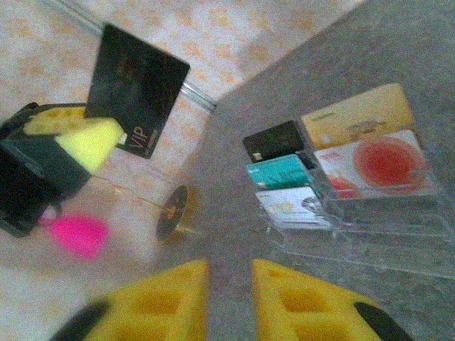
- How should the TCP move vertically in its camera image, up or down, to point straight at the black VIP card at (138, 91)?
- Up.
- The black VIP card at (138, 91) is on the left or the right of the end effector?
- Left.
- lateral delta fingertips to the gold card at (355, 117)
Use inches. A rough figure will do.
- 4 inches right.
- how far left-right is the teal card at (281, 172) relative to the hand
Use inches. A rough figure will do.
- 2 inches right.
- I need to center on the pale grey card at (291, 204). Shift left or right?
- Right.
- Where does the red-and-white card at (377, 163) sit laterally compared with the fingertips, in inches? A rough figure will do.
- 5 inches right.
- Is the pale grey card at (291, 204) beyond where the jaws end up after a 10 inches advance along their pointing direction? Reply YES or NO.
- NO.
